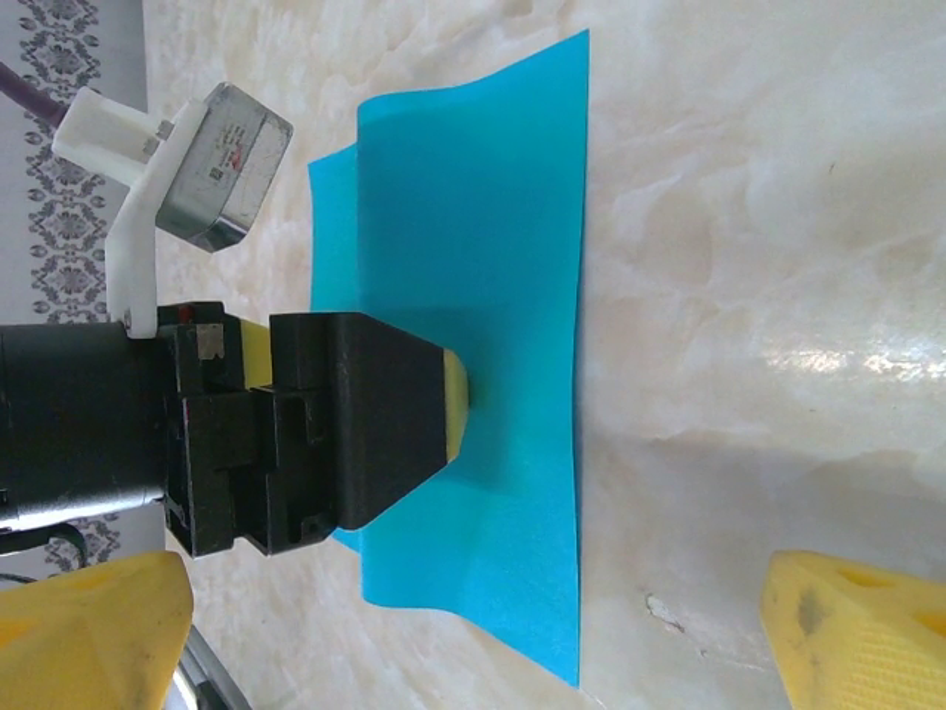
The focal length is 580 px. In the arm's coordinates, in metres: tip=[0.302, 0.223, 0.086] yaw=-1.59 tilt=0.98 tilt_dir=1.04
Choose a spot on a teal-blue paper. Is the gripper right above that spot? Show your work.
Teal-blue paper: at (451, 213)
Where the gripper would land: (721, 501)
Offset right in the picture ≈ -0.105 m
Offset up in the picture ≈ 0.087 m
Picture right, in the arm's axes = (cos(yaw), sin(yaw)) = (cos(-1.59), sin(-1.59)) = (-0.019, -1.000)
Picture up, in the arm's axes = (-sin(yaw), cos(yaw)) = (1.000, -0.019)
Move = offset right · picture right + offset up · picture up = -0.105 · (-0.019, -1.000) + 0.087 · (1.000, -0.019) = (0.089, 0.103) m
New position = tip + move = (0.302, 0.223) + (0.089, 0.103) = (0.391, 0.326) m
Length of the move = √(0.089² + 0.103²) = 0.136 m
Lined up (within 0.02 m)? 0.136 ≥ 0.02, so no
